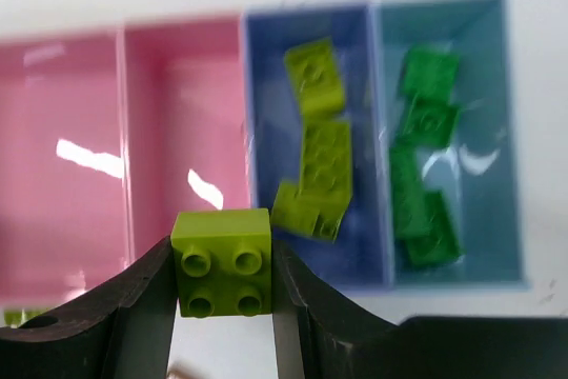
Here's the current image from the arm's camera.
the pink bin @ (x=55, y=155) separation from fingertips	0.227 meters
range to the lime-green lego @ (x=223, y=245)	0.128 meters
